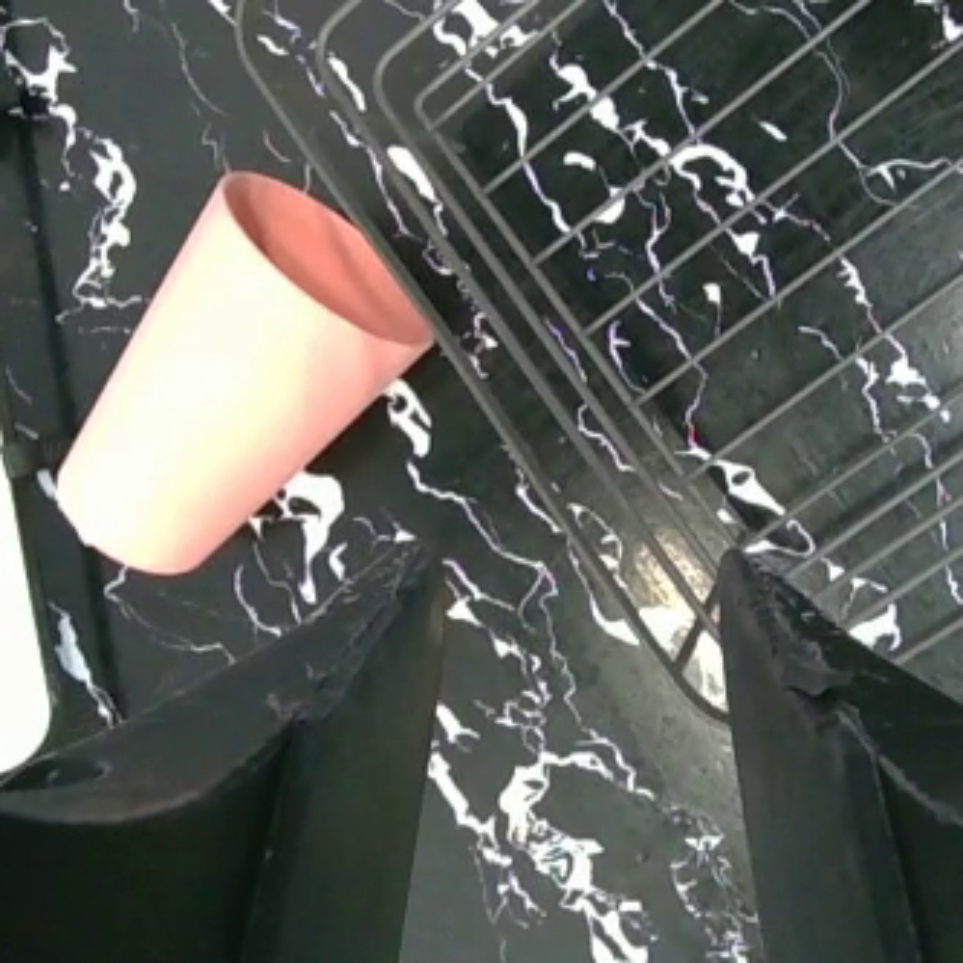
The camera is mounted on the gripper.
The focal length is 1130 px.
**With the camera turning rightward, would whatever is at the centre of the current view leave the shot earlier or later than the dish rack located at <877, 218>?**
earlier

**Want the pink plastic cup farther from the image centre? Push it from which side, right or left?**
right

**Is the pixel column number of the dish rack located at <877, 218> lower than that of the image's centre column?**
no

